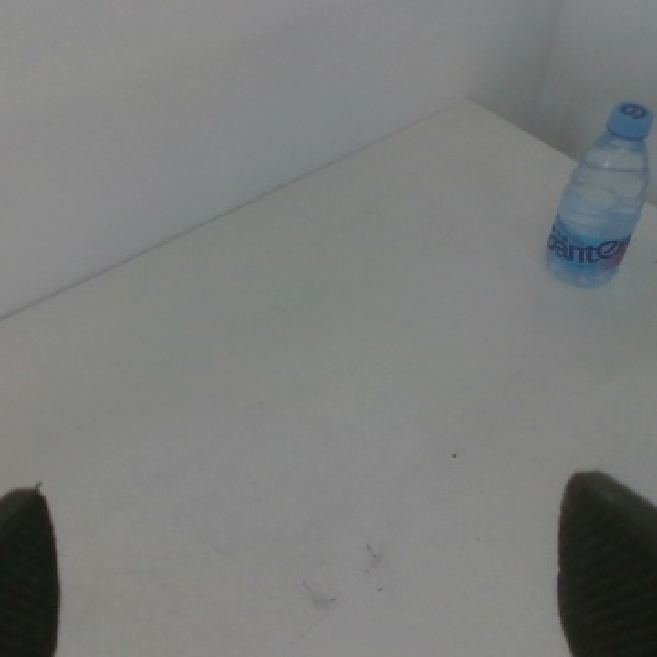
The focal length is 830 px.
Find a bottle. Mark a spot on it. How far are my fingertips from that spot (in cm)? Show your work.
Where the fingertips would meet: pixel (309, 543), depth ≈ 11.9 cm
Bottle: pixel (603, 198), depth ≈ 66.3 cm
Forward = object depth - fingertip depth = 66.3 - 11.9 = 54.4 cm
Right of the fingertips ≈ 25.3 cm
Down from the fingertips ≈ -13.5 cm
Total distance = √(forward² + right² + down²) = √(54.4² + 25.3² + (-13.5)²) = 61.5 cm
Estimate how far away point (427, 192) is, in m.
0.836
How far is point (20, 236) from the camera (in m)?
0.687
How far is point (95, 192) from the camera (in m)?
0.709
